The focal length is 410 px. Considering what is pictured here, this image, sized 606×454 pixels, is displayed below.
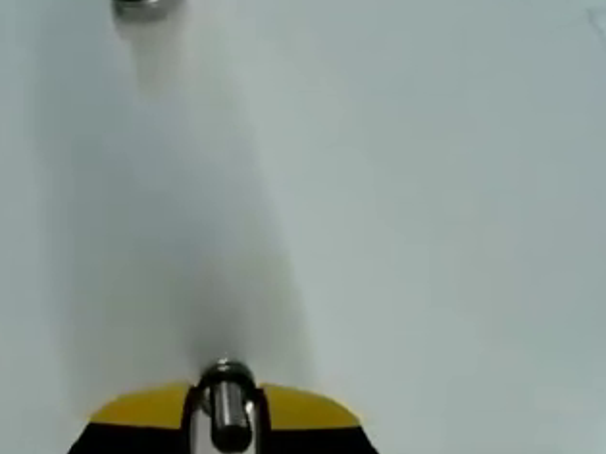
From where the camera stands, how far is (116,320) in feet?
0.44

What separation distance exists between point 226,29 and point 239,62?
1.8 centimetres

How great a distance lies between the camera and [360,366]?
149mm

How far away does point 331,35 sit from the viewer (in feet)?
0.56

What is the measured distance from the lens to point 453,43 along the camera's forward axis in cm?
18.6

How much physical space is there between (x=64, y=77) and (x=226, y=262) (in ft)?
0.34

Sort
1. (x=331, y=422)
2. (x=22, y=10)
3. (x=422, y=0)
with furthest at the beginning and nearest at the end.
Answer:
(x=422, y=0) → (x=22, y=10) → (x=331, y=422)

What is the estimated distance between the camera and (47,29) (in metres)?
0.15

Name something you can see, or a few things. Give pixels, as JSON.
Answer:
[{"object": "small bolt", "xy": [231, 418]}]

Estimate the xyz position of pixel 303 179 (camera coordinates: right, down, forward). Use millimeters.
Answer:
(0, -18, 156)

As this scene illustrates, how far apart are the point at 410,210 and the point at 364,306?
4.3 centimetres

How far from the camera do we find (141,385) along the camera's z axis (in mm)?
131

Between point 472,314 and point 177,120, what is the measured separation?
0.477 feet

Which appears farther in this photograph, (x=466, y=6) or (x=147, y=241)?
(x=466, y=6)

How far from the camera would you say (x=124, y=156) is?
144 millimetres

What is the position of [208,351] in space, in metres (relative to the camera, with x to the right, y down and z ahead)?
(-0.032, 0.045, 0.139)

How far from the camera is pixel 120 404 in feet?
0.27
